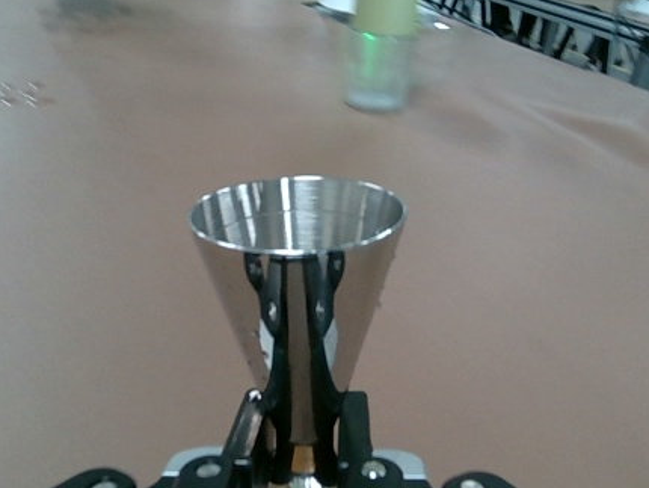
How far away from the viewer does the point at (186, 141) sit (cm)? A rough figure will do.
about 53 centimeters
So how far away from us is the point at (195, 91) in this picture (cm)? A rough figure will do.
about 64 centimeters
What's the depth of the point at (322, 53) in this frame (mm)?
about 824 millimeters
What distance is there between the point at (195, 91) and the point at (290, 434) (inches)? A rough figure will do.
about 22 inches
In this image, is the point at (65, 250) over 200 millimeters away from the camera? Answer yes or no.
yes
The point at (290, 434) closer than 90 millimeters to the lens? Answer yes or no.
no
